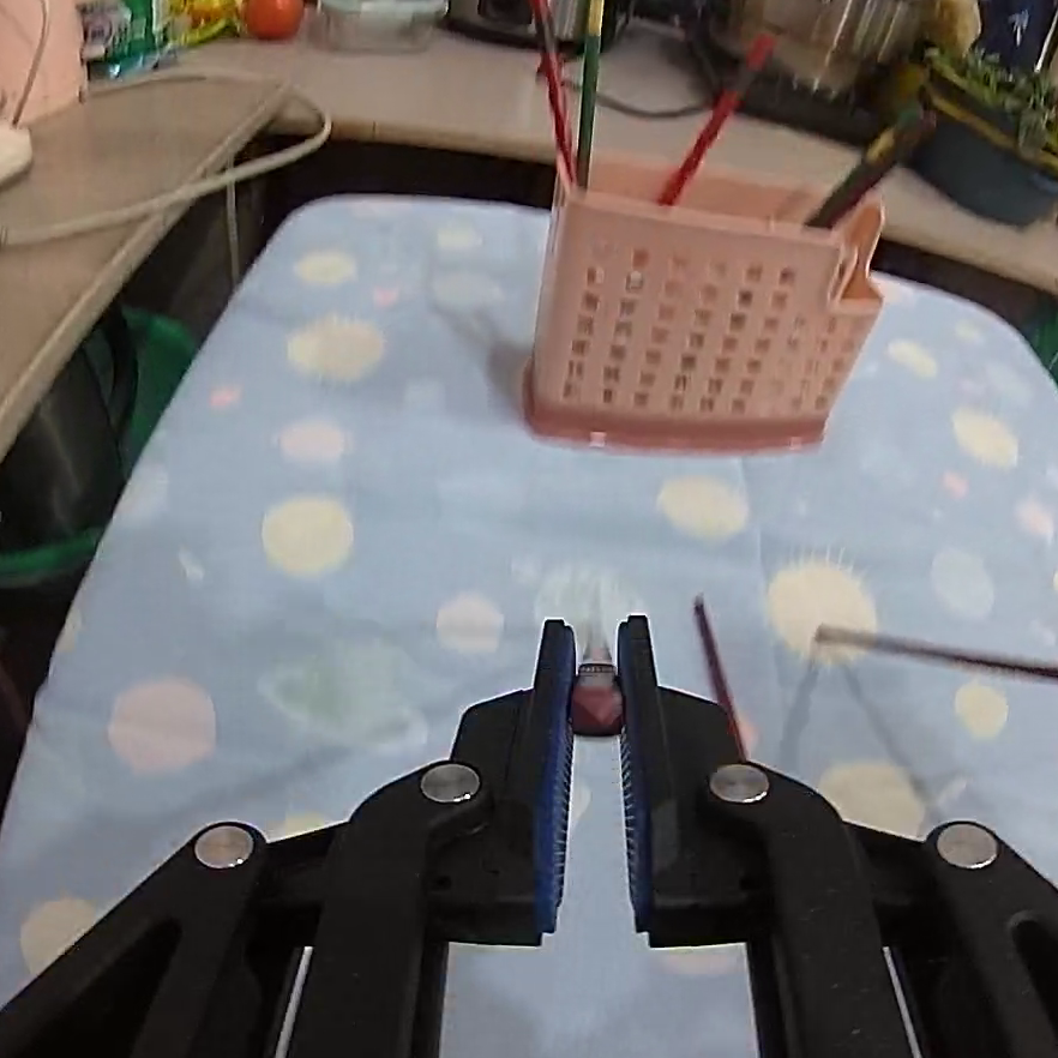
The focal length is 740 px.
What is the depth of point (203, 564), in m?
0.306
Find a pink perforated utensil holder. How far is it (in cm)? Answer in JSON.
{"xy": [709, 320], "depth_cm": 36.5}
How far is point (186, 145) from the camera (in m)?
0.456
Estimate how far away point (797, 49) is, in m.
0.767
